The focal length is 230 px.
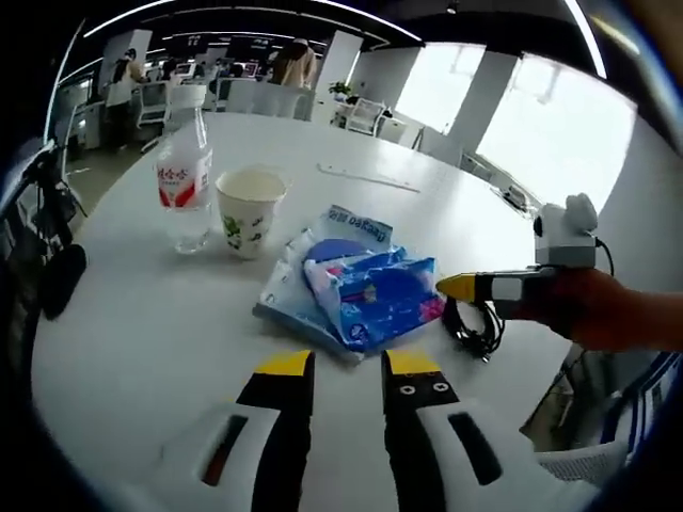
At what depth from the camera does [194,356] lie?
138 millimetres

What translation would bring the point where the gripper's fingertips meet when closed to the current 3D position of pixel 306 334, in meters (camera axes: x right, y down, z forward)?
(-0.033, 0.017, 0.056)

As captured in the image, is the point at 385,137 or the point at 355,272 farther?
the point at 385,137

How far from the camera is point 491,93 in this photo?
6.358 ft

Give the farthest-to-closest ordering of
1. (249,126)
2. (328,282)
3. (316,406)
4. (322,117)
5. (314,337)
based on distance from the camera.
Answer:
(322,117), (249,126), (328,282), (314,337), (316,406)

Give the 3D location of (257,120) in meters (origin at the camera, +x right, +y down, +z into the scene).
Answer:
(-0.356, -0.529, 0.719)

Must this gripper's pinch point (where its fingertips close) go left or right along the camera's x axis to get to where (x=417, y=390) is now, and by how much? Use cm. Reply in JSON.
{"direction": "right", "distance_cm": 3.0}

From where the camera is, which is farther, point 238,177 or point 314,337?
point 238,177

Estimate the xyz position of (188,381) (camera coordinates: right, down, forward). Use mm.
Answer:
(-124, 98, 121)

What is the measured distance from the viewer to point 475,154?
2.402 metres

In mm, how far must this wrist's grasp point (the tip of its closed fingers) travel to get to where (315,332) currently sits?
59

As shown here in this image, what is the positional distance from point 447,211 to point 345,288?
463 mm

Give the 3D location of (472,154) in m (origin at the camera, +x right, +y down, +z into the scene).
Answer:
(1.633, -1.331, 2.442)

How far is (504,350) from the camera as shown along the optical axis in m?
0.244

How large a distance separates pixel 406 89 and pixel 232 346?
4.786 m

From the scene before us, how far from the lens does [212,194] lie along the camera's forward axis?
0.295 meters

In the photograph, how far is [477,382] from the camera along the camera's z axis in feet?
0.647

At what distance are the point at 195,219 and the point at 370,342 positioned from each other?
0.204m

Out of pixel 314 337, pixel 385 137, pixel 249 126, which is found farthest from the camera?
pixel 385 137

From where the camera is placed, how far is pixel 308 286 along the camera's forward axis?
22.5cm

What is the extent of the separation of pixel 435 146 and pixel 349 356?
342.9cm

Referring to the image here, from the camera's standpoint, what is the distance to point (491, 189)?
1.278 metres

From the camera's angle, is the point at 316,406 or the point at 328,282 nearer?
the point at 316,406

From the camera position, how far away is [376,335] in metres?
0.188

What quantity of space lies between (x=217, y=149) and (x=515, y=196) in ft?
5.821

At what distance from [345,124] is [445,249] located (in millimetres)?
3204

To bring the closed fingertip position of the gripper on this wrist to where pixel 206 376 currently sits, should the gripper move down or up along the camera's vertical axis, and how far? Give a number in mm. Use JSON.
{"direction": "down", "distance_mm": 44}
